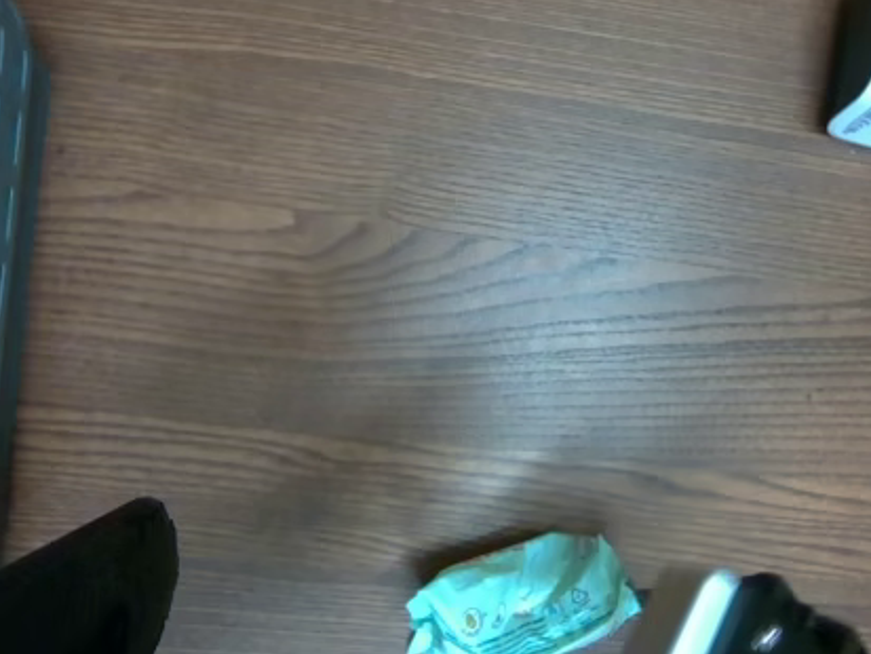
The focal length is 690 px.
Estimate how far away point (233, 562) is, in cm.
37.1
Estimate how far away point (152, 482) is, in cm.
36.8
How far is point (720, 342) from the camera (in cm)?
41.6
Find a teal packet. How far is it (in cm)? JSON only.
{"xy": [519, 604], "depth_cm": 35.1}
